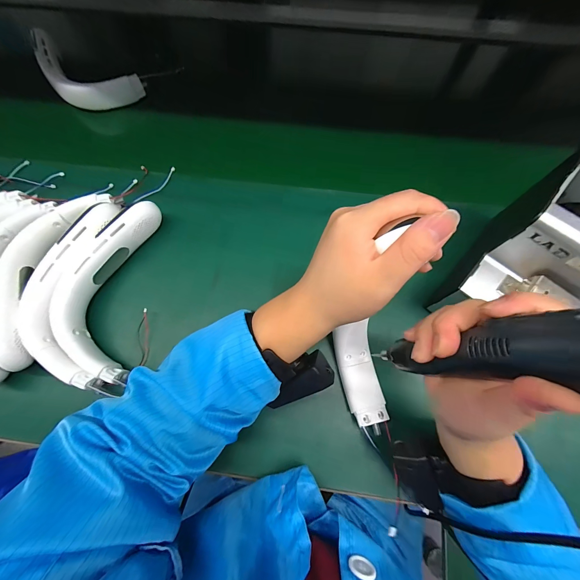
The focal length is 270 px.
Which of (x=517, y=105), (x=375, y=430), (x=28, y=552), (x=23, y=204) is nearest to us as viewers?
(x=28, y=552)

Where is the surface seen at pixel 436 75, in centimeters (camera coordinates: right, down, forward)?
(56.0, -82.2, 104.3)

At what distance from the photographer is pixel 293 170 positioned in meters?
1.193

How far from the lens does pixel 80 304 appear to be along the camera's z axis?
0.336m

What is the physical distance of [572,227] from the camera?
229 millimetres

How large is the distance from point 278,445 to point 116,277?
0.998 ft

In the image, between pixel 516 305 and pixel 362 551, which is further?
pixel 362 551

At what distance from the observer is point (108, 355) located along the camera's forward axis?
0.344 meters

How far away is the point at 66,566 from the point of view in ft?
0.536

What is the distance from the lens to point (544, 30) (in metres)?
0.913

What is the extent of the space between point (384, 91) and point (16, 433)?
1.515 metres

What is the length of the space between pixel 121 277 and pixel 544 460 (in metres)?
0.567

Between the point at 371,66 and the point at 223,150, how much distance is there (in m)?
0.733

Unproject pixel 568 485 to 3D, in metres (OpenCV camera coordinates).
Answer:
(0.308, 0.216, 0.301)

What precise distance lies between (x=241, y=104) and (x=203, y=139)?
39.17 inches

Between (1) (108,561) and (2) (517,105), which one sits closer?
(1) (108,561)

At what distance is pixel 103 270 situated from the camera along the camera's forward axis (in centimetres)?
35.1

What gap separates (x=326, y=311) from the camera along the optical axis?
202 millimetres

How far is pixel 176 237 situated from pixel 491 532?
0.447 m

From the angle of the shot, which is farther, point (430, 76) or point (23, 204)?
point (430, 76)

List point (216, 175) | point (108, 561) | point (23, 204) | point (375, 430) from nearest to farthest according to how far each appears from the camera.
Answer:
point (108, 561) < point (375, 430) < point (23, 204) < point (216, 175)

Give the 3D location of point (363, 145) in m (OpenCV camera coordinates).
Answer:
(0.328, -0.647, 1.221)

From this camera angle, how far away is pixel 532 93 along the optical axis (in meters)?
1.062
